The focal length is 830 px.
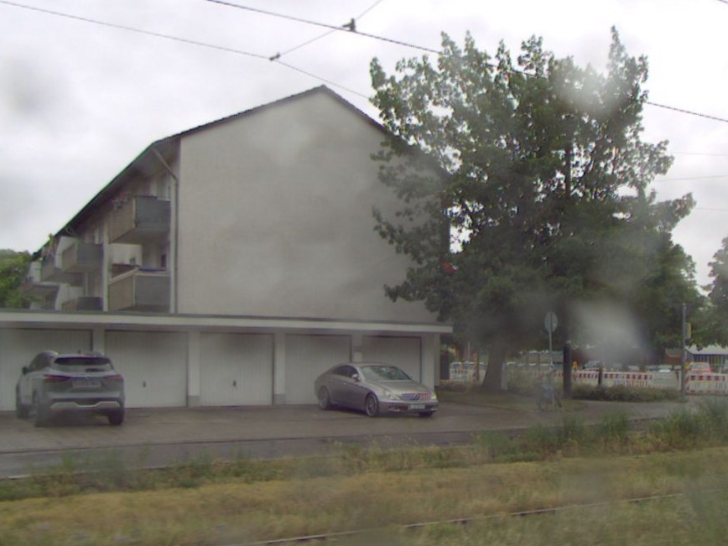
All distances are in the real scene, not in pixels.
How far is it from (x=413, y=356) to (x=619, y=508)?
797 inches

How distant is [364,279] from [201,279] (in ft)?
22.4

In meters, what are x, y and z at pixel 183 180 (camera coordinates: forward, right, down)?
(30.63, -6.56, -3.20)

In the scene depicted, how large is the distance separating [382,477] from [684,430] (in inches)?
300

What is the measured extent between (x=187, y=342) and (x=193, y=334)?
0.96 feet

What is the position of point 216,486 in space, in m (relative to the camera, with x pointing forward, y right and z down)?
(9.31, -1.68, 2.34)

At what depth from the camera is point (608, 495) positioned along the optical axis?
8669 mm

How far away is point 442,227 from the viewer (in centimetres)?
3753

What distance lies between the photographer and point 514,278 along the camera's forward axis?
2647 cm

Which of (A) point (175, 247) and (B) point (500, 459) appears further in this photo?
(A) point (175, 247)

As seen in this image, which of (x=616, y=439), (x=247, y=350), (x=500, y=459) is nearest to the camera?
(x=500, y=459)

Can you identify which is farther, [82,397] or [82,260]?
[82,260]

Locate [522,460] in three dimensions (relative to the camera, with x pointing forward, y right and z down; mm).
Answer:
(11671, 2280, 2598)

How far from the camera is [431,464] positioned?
461 inches

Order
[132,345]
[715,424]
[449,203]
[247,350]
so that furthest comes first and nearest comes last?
[449,203] → [247,350] → [132,345] → [715,424]

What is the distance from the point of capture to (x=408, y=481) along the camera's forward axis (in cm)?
999

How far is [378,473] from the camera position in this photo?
10.4m

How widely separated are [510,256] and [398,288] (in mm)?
5026

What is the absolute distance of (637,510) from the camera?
7817 mm

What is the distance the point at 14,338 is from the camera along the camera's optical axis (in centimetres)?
2223

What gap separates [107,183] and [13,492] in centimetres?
3047

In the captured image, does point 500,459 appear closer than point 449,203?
Yes

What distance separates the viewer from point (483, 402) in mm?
25752
